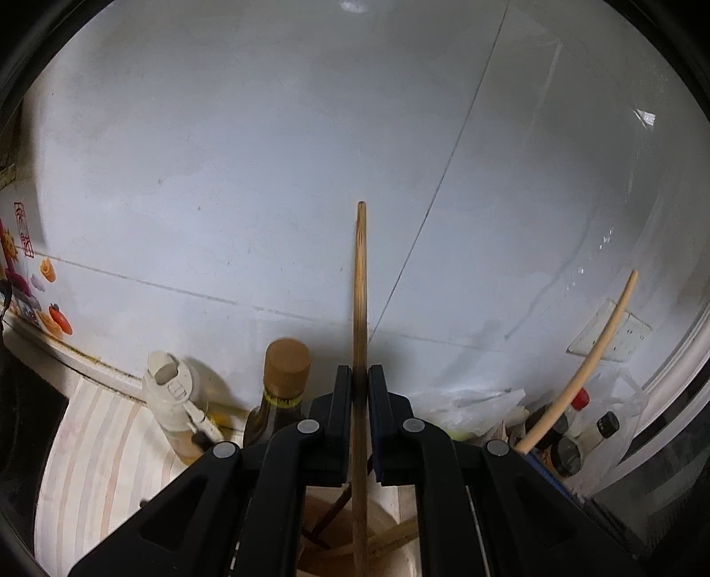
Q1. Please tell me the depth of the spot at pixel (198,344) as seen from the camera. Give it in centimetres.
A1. 23.7 centimetres

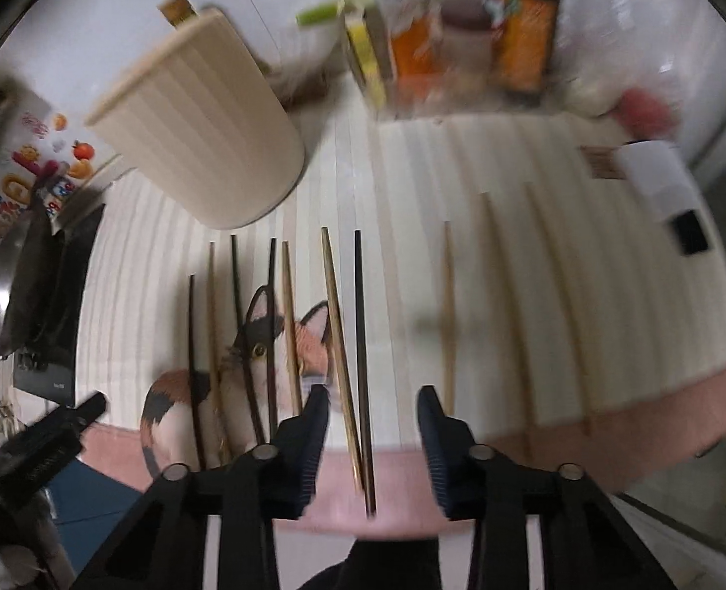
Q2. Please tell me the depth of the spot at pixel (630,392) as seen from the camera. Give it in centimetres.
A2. 15.9 centimetres

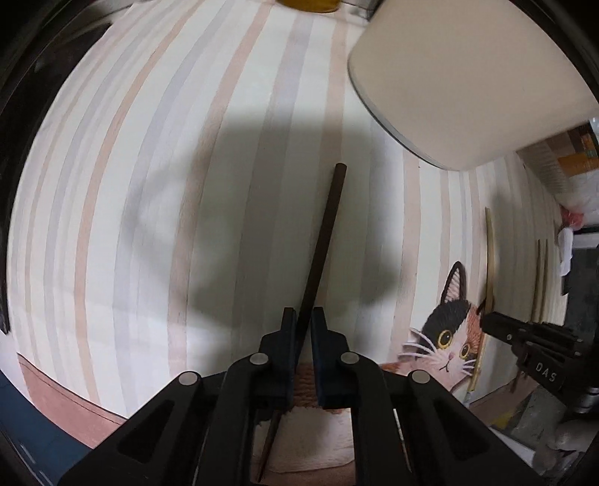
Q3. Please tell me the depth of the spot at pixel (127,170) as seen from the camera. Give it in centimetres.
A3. 10.6 centimetres

